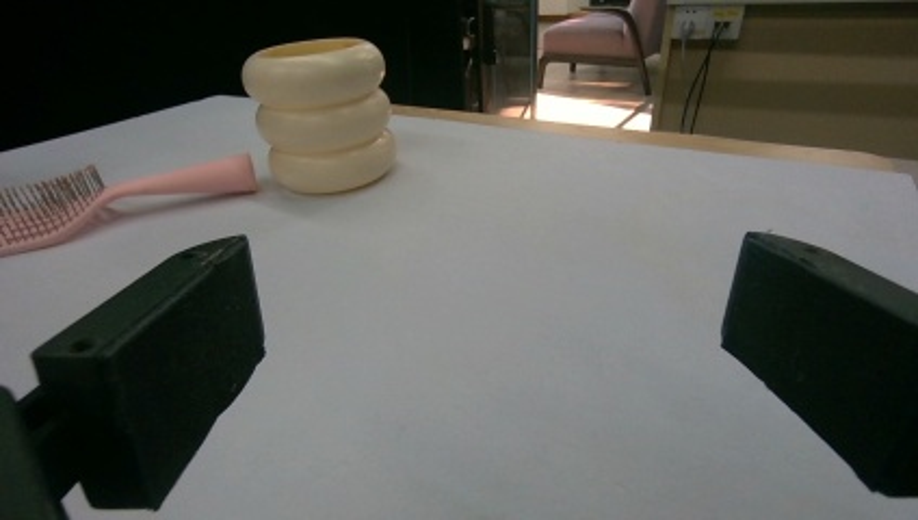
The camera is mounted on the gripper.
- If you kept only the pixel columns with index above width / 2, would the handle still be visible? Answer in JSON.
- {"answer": "no"}
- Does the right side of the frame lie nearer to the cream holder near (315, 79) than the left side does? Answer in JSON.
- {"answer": "no"}
